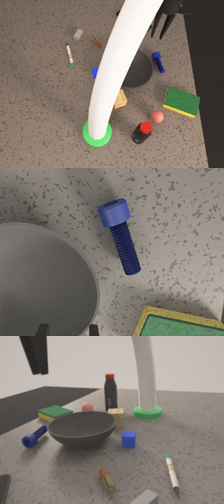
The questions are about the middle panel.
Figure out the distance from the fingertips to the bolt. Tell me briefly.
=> The gap between the jaw tips and the bolt is about 14.8 cm.
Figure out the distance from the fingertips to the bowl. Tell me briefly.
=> The gap between the jaw tips and the bowl is about 18.4 cm.
